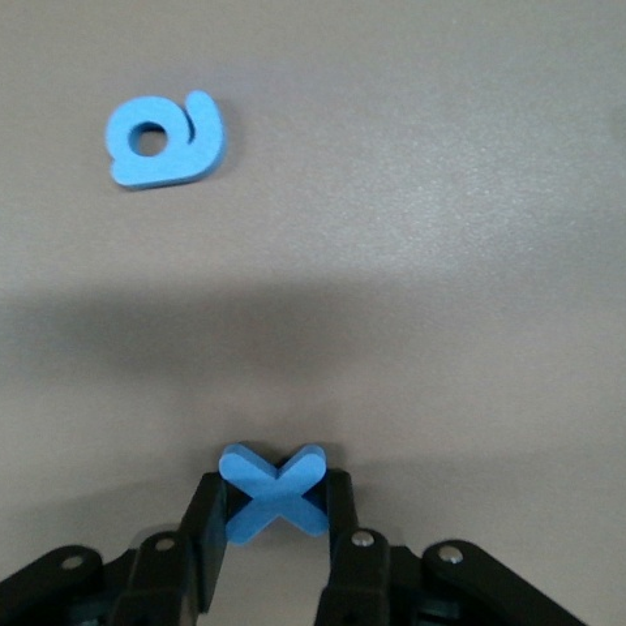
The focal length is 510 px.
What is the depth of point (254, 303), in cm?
15.2
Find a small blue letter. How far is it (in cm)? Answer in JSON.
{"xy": [194, 131], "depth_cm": 14.4}
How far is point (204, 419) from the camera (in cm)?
15.6
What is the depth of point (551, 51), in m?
0.14
